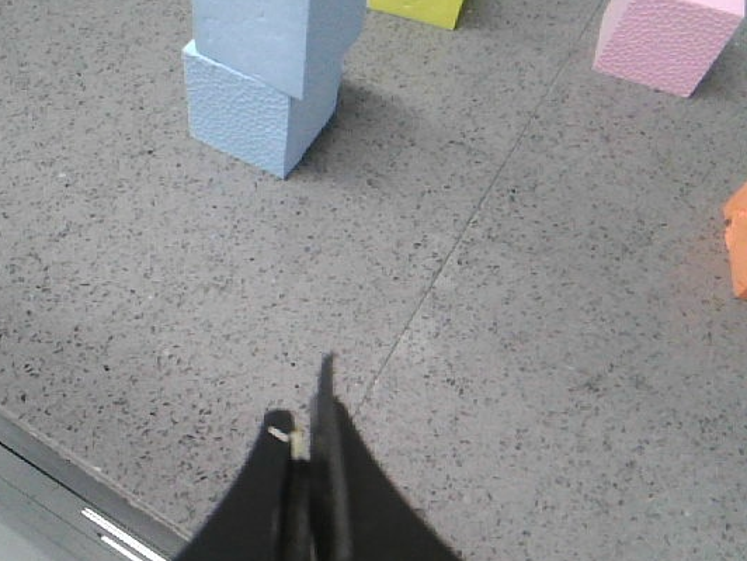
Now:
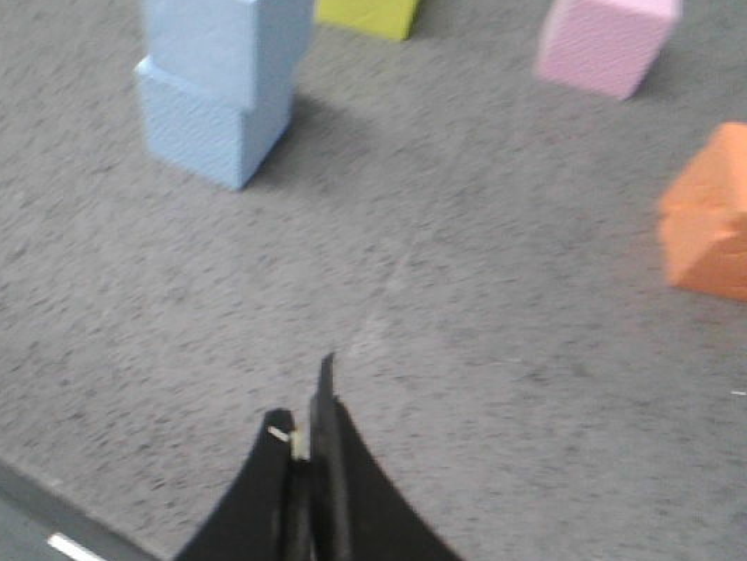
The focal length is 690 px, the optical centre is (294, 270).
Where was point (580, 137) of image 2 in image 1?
[639, 135]
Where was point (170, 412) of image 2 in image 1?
[214, 403]
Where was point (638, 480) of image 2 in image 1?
[698, 497]
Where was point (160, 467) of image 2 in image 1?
[204, 459]
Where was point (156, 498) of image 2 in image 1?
[199, 491]
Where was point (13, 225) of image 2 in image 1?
[54, 206]
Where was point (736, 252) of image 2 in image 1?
out of view
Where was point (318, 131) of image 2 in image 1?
[366, 120]
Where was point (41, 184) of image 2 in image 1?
[83, 166]
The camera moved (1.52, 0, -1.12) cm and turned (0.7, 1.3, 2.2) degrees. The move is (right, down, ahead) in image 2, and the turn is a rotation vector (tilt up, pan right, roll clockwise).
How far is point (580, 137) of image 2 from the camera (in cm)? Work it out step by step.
Match in image 1: (639, 135)
Lens distortion: small
Corrected for the turn = (639, 135) rotated by (-0.7, -1.3, -2.2) degrees = (614, 132)
Shift in x = 614 − 580 = 34 px
Pixels from centre = 614 − 294 = 320 px
Depth = (focal length × move right − pixels from centre × move ahead) / shift = (690 × 1.52 − 320 × (-1.12)) / 34 = (1048.8 − (-358.4)) / 34 = 1407.2 / 34 = 41.4 cm
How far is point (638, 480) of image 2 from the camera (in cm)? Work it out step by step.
Match in image 1: (698, 497)
Lens distortion: small
Corrected for the turn = (698, 497) rotated by (-0.7, -1.3, -2.2) degrees = (687, 488)
Shift in x = 687 − 638 = 49 px
Pixels from centre = 687 − 294 = 393 px
Depth = (focal length × move right − pixels from centre × move ahead) / shift = (690 × 1.52 − 393 × (-1.12)) / 49 = (1048.8 − (-440.16)) / 49 = 1488.96 / 49 = 30.4 cm
